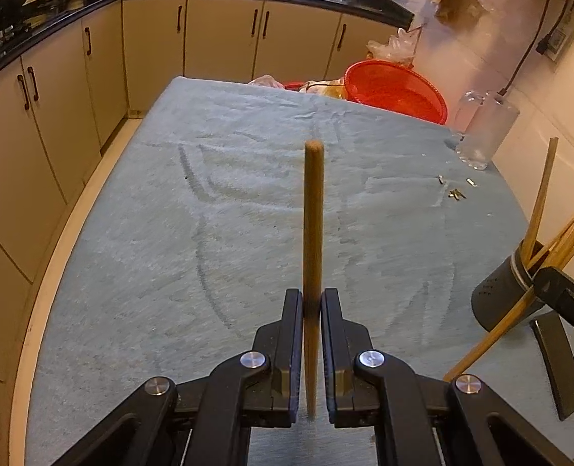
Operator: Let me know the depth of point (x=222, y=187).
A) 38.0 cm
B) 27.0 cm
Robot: A)
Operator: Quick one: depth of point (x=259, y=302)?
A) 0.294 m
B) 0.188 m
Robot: A)
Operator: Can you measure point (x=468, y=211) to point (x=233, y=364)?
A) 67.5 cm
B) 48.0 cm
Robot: B)
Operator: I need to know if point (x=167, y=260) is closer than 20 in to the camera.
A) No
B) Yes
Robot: B)
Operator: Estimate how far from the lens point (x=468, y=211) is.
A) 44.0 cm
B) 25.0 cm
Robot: A)
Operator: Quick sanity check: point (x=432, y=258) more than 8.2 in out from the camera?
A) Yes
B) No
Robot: A)
